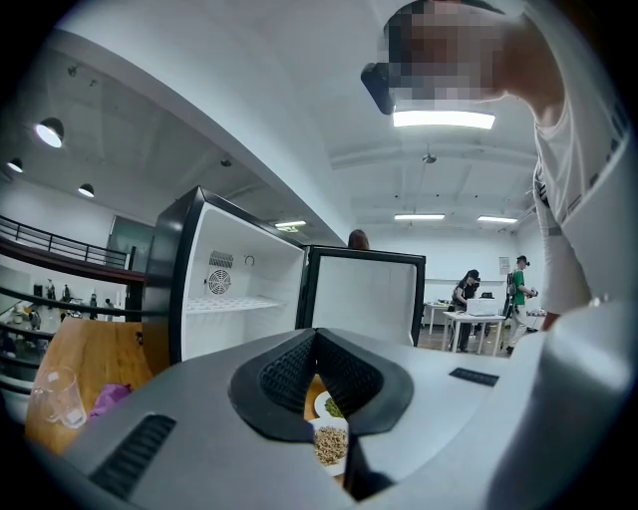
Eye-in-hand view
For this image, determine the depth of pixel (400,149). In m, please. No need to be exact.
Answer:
2.23 m
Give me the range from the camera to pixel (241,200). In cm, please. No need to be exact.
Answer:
394 cm
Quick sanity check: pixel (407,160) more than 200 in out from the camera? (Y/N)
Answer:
N
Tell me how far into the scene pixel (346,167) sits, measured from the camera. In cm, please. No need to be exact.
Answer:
277 cm
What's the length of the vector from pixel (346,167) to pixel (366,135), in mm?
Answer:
742 mm
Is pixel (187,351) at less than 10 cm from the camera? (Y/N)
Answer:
N
